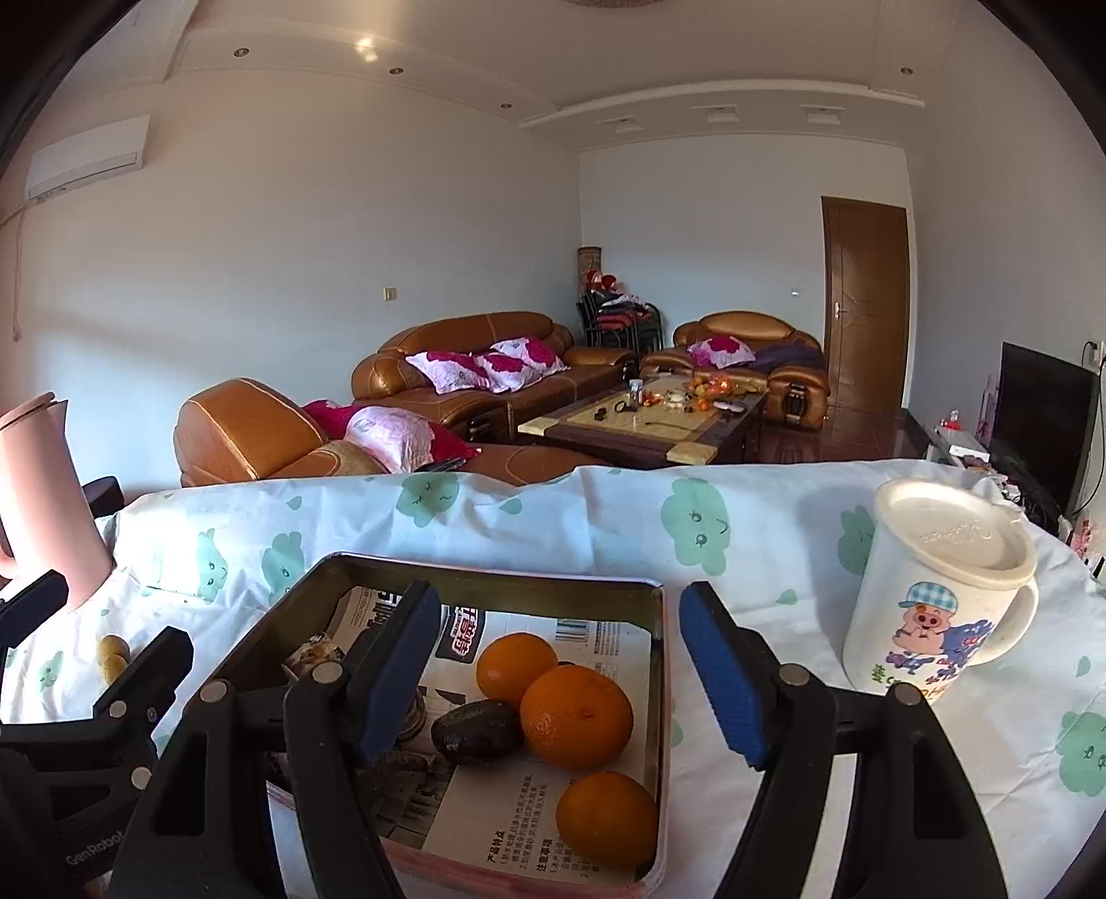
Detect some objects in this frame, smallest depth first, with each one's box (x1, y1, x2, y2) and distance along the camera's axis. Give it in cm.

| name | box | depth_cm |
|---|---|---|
| orange fruit | [556, 771, 659, 870] | 10.3 |
| orange fruit | [520, 665, 633, 770] | 13.9 |
| orange fruit | [476, 633, 558, 708] | 17.7 |
| metal tray | [213, 553, 671, 899] | 21.0 |
| brown leather sofa | [174, 378, 602, 487] | 95.8 |
| pink floral pillow | [303, 400, 480, 473] | 127.8 |
| wooden coffee table | [518, 375, 767, 469] | 150.9 |
| pink floral pillow | [406, 351, 493, 395] | 230.2 |
| brown leather sofa | [351, 311, 637, 442] | 231.2 |
| pink floral pillow | [474, 352, 545, 393] | 260.1 |
| brown leather sofa | [641, 311, 830, 430] | 273.9 |
| brown wooden door | [823, 197, 910, 413] | 275.0 |
| pink floral pillow | [491, 337, 569, 376] | 299.2 |
| pink floral pillow | [687, 335, 756, 369] | 316.1 |

